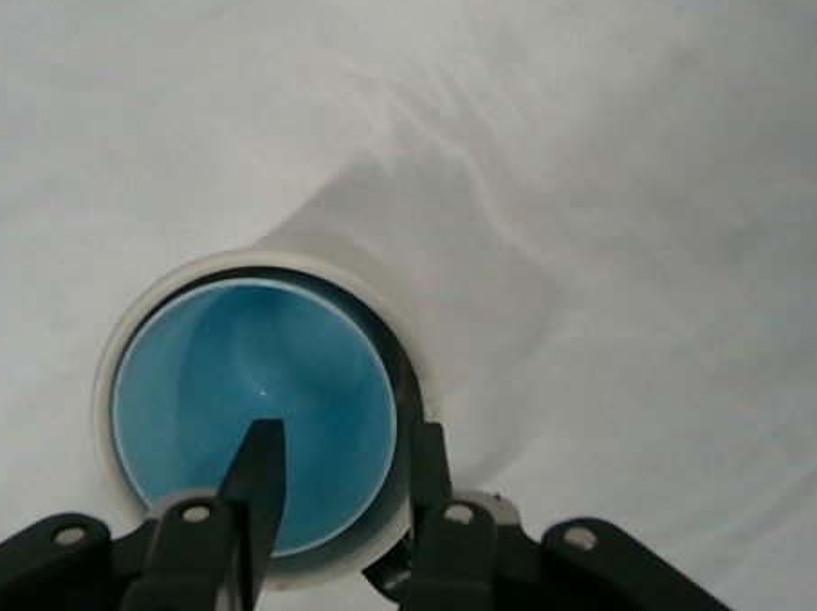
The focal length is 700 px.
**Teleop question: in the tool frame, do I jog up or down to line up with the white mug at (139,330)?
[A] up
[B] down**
[A] up

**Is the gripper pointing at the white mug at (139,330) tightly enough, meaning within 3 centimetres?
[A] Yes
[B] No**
[B] No

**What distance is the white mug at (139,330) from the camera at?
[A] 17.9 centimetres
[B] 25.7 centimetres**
[A] 17.9 centimetres

